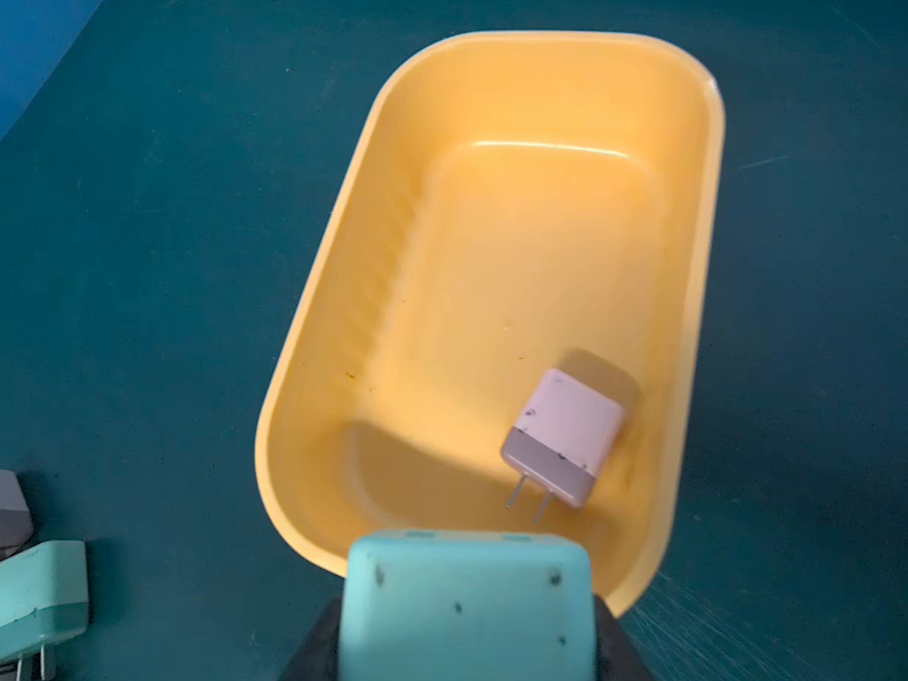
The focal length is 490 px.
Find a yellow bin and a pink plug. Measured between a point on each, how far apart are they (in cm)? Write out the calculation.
Yellow bin: at (322, 280), depth ≈ 23.1 cm
Pink plug: at (568, 430), depth ≈ 22.1 cm
Difference in the image plane ≈ 13.0 cm
Depth difference = 23.1 - 22.1 = 1.0 cm
Total distance = sqrt(difference in the image plane^2 + depth difference^2) = sqrt(13.0^2 + 1.0^2) = 13.0 cm
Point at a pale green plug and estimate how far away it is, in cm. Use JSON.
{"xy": [467, 659], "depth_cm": 8.0}
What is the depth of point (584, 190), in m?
0.28
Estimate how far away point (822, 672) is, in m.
0.20
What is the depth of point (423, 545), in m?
0.09
